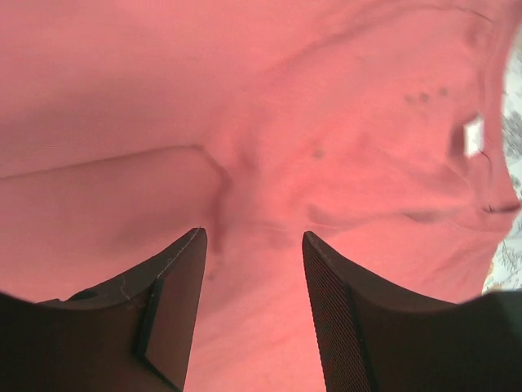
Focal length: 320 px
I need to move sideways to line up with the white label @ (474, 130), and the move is 17.7 centimetres to the right.
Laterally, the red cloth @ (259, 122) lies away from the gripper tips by 0.4 centimetres to the right.
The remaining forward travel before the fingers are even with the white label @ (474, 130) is 12.4 centimetres.
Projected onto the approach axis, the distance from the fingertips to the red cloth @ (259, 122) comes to 7.9 centimetres.
